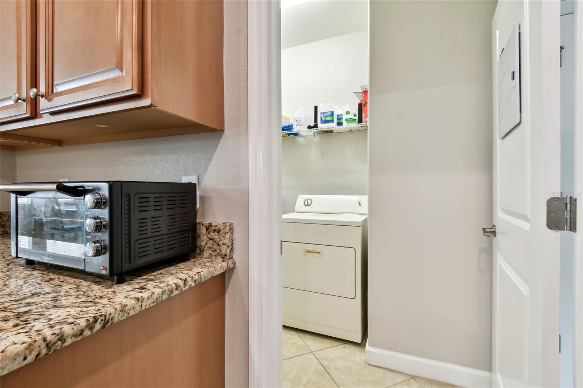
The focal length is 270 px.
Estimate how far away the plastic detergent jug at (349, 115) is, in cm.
231.2
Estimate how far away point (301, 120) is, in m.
2.479
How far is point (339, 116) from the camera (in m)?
2.352
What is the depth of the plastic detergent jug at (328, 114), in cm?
238.7
